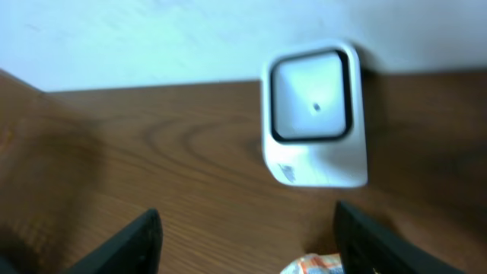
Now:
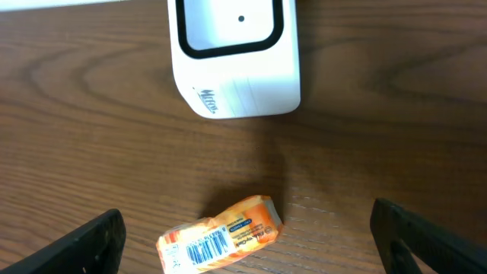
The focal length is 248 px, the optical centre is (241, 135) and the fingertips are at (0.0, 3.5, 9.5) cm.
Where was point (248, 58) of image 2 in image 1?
[323, 147]
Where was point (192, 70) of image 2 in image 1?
[278, 151]
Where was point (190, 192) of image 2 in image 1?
[268, 245]
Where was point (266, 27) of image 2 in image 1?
[338, 121]
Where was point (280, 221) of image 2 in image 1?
out of view
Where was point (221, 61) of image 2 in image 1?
[302, 147]
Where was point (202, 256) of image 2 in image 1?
out of view
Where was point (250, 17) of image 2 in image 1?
[324, 107]
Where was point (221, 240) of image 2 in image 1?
out of view
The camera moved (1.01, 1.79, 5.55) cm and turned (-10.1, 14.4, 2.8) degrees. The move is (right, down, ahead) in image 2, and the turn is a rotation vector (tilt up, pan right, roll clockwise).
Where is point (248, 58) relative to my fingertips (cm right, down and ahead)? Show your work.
Same point in image 1: (323, 147)
Lens distortion: small
Without the rotation = (323, 147) rotated by (10.1, -14.4, -2.8) degrees = (258, 101)
Disparity in y = 101 − 58 = 43 px
Pixels from centre = 101 − 135 = -34 px
Depth = (focal length × move down − pixels from centre × move ahead) / disparity = (248 × 1.79 − (-34) × 5.55) / 43 = (443.92 − (-188.7)) / 43 = 632.62 / 43 = 14.7 cm
Right of the camera = (x − centre x) × depth / focal length = (248 − 241) × 14.7 / 248 = 0.4 cm
Down from the camera = (y − centre y) × depth / focal length = (58 − 135) × 14.7 / 248 = -4.6 cm
From the fingertips = (right, down, depth) − fingertips = (0.4, -4.6, 14.7) − (0.0, 3.5, 9.5) = (0.4, -8.1, 5.2) cm
Would the fingertips close on that exact spot? no
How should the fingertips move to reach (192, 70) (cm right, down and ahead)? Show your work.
Same point in image 1: (278, 151)
Lens distortion: small
Without the rotation = (278, 151) rotated by (10.1, -14.4, -2.8) degrees = (215, 107)
Disparity in y = 107 − 70 = 37 px
Pixels from centre = 107 − 135 = -28 px
Depth = (focal length × move down − pixels from centre × move ahead) / disparity = (248 × 1.79 − (-28) × 5.55) / 37 = (443.92 − (-155.4)) / 37 = 599.32 / 37 = 16.2 cm
Right of the camera = (x − centre x) × depth / focal length = (192 − 241) × 16.2 / 248 = -3.2 cm
Down from the camera = (y − centre y) × depth / focal length = (70 − 135) × 16.2 / 248 = -4.2 cm
From the fingertips = (right, down, depth) − fingertips = (-3.2, -4.2, 16.2) − (0.0, 3.5, 9.5) = (-3.2, -7.7, 6.7) cm
Would the fingertips close on that exact spot? no
